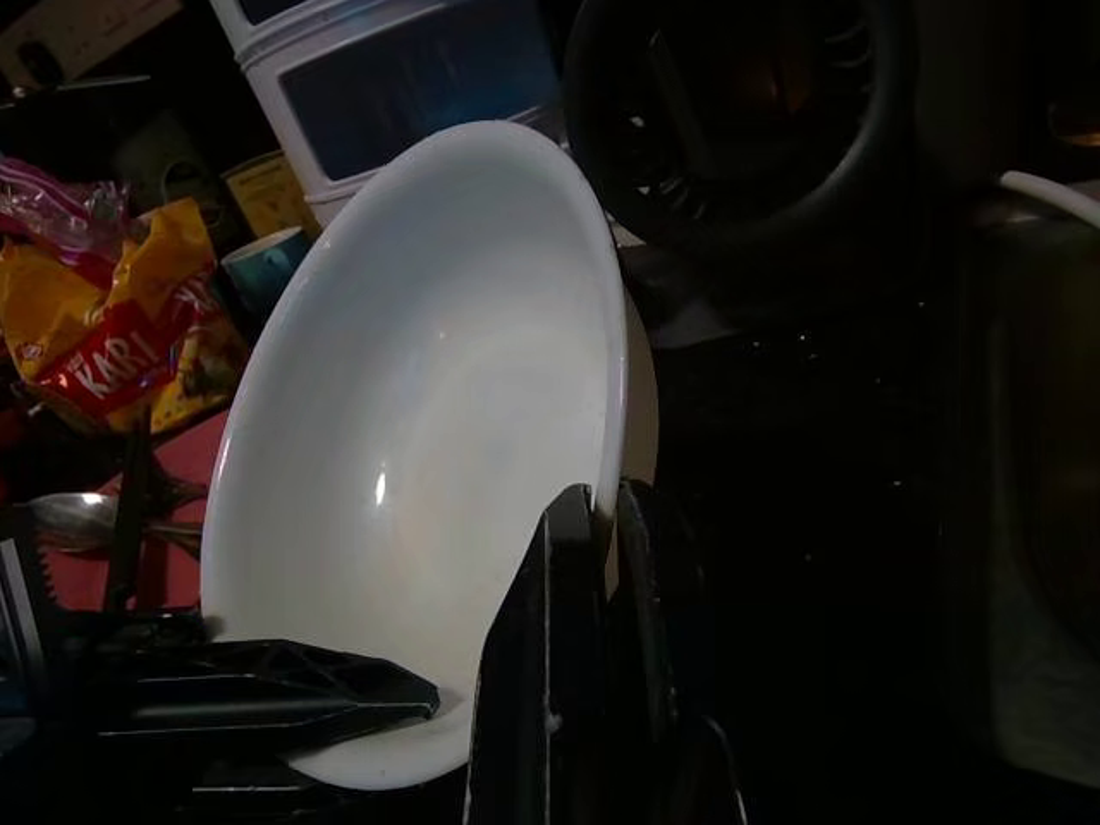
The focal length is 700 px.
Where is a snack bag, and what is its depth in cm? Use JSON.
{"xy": [131, 339], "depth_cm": 48.9}
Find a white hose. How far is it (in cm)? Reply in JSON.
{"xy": [1037, 188], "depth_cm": 37.0}
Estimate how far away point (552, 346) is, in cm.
16.8
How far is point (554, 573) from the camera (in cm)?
8.1
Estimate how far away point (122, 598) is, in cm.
29.4
